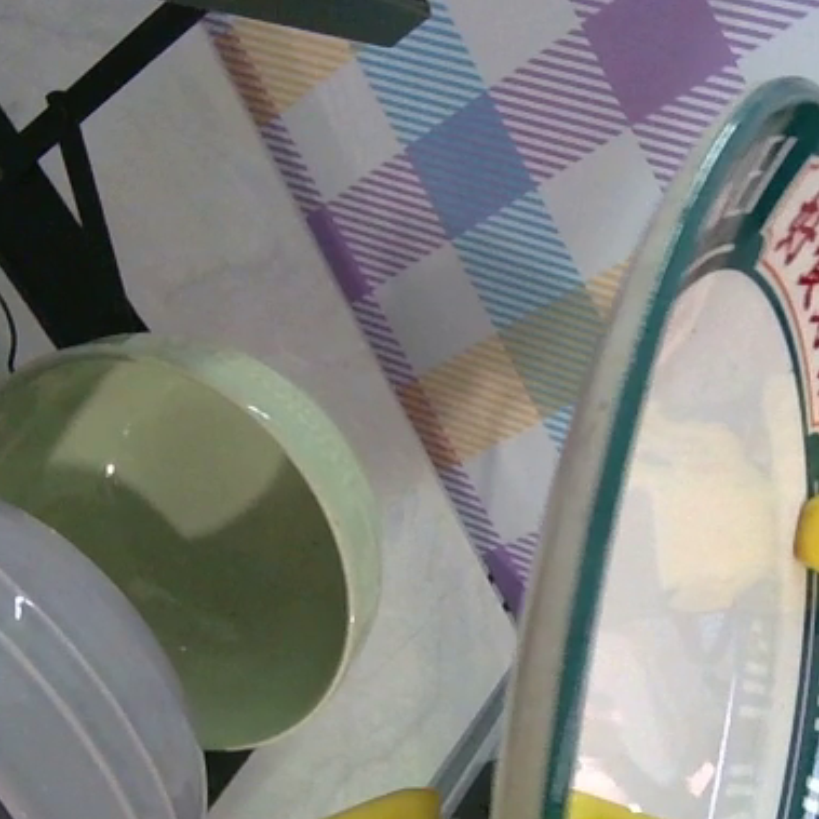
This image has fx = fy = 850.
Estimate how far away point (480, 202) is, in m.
0.72
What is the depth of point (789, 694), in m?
0.22
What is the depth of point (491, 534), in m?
0.80
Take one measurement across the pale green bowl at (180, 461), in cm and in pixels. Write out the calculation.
True size: about 13.8 cm
Edges: (59, 353), (344, 669)
Size in pixels = sqrt((344 - 59)^2 + (669 - 353)^2) = 426 px
